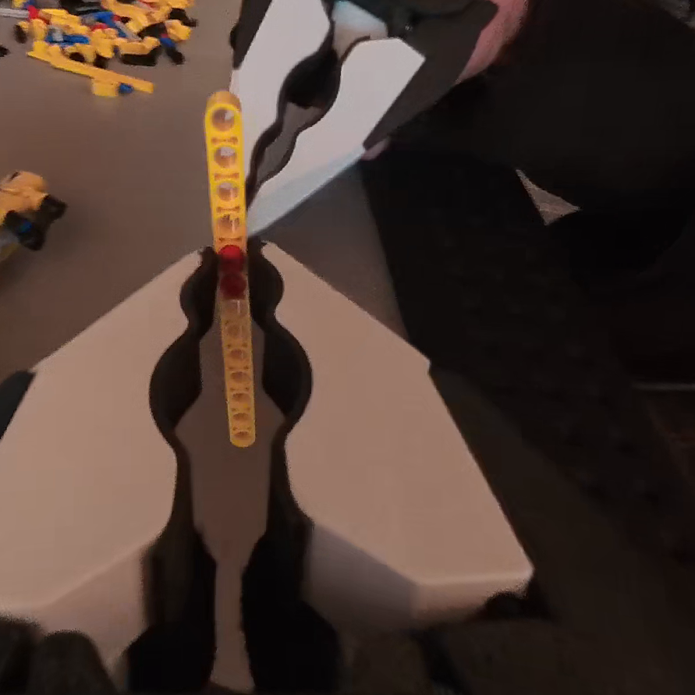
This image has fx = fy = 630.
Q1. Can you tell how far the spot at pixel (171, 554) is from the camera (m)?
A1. 0.069

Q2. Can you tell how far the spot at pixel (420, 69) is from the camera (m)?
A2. 0.239

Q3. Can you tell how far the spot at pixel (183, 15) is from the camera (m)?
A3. 0.439

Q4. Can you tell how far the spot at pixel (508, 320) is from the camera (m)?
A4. 0.304

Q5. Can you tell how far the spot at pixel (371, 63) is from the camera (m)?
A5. 0.237

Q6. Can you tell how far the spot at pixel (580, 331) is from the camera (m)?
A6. 0.315

